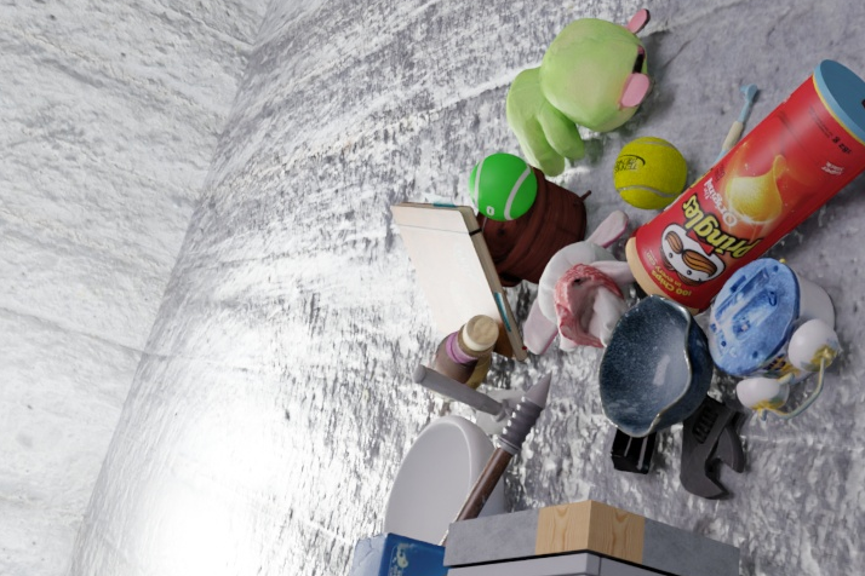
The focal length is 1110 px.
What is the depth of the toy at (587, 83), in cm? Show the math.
Opposite edges: (651, 15), (519, 146)
Physical span ≈ 19.1 cm
Span in pixels = √((651 - 519)² + (146 - 15)²) = 186 px
Depth = focal length · physical span / span in pixels = 1110 · 19.1 / 186 = 114.0 cm
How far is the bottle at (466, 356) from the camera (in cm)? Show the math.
Opposite edges: (481, 314), (454, 380)
Physical span ≈ 7.3 cm
Span in pixels = √((481 - 454)² + (380 - 314)²) = 71 px
Depth = focal length · physical span / span in pixels = 1110 · 7.3 / 71 = 114.1 cm
